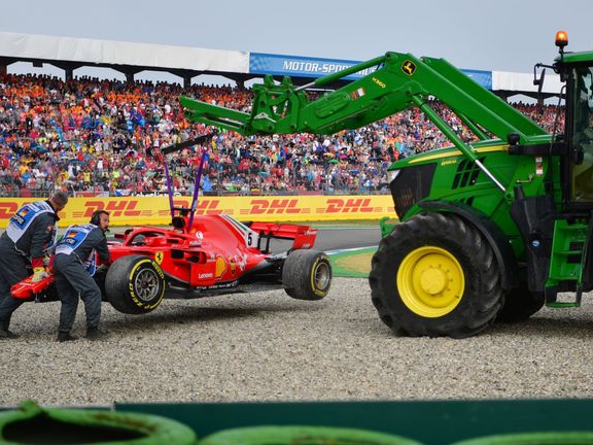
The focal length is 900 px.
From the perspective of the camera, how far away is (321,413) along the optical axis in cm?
292

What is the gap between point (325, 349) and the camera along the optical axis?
8.02m

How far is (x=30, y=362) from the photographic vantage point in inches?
304

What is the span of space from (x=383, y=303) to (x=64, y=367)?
9.93 feet

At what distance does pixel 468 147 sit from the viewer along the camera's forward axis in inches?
353

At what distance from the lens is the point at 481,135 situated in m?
9.61

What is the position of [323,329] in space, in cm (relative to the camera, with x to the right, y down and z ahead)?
(28, 111, 935)

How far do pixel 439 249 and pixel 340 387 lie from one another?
2455 millimetres

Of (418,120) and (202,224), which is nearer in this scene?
(202,224)

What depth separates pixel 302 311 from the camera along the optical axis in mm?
11068

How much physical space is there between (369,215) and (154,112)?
40.3 ft

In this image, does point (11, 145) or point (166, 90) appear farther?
point (166, 90)

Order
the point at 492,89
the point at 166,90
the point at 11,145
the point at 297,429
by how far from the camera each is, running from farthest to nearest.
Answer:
1. the point at 492,89
2. the point at 166,90
3. the point at 11,145
4. the point at 297,429

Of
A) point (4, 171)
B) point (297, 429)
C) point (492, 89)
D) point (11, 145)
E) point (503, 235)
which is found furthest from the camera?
point (492, 89)

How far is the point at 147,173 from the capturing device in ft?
99.3

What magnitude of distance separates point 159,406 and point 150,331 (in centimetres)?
677

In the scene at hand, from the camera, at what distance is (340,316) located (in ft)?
34.2

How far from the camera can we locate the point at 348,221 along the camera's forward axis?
31966 mm

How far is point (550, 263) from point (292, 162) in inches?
1015

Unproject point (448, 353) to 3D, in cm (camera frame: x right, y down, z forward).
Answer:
(127, 110, 759)

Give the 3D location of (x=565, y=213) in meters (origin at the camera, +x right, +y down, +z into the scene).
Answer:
(2.43, -0.08, 8.21)

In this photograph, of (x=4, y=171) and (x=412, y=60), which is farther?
(x=4, y=171)

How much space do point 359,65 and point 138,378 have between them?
413 centimetres
